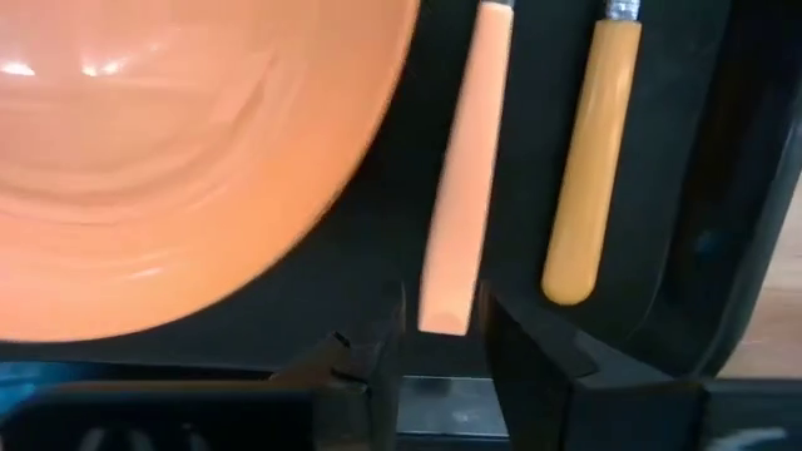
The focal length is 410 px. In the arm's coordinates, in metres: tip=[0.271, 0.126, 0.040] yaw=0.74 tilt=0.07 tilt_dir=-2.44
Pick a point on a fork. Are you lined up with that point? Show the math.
Fork: pixel (463, 163)
Spot straight below the gripper: (447, 269)
Gap right in the picture ≈ 0.004 m
Gap up in the picture ≈ 0.029 m
Picture right, in the arm's axes = (cos(yaw), sin(yaw)) = (cos(0.74), sin(0.74)) = (0.738, 0.674)
Picture up, in the arm's axes = (-sin(yaw), cos(yaw)) = (-0.674, 0.738)
Move = gap right · picture right + gap up · picture up = 0.004 · (0.738, 0.674) + 0.029 · (-0.674, 0.738) = (-0.017, 0.024) m
Goal = tip + move = (0.271, 0.126) + (-0.017, 0.024) = (0.254, 0.150) m
Distance to move = √((-0.017)² + 0.024²) = 0.029 m
Lined up (within 0.02 m)? 0.029 ≥ 0.02, so no
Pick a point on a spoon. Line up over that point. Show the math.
Spoon: pixel (590, 163)
Spot straight below the gripper: (447, 269)
Gap right in the picture ≈ 0.047 m
Gap up in the picture ≈ 0.028 m
Picture right, in the arm's axes = (cos(yaw), sin(yaw)) = (cos(0.74), sin(0.74)) = (0.738, 0.674)
Picture up, in the arm's axes = (-sin(yaw), cos(yaw)) = (-0.674, 0.738)
Move = gap right · picture right + gap up · picture up = 0.047 · (0.738, 0.674) + 0.028 · (-0.674, 0.738) = (0.016, 0.052) m
Goal = tip + move = (0.271, 0.126) + (0.016, 0.052) = (0.287, 0.178) m
Distance to move = √(0.016² + 0.052²) = 0.054 m
Already lined up (within 0.02 m)? 0.054 ≥ 0.02, so no
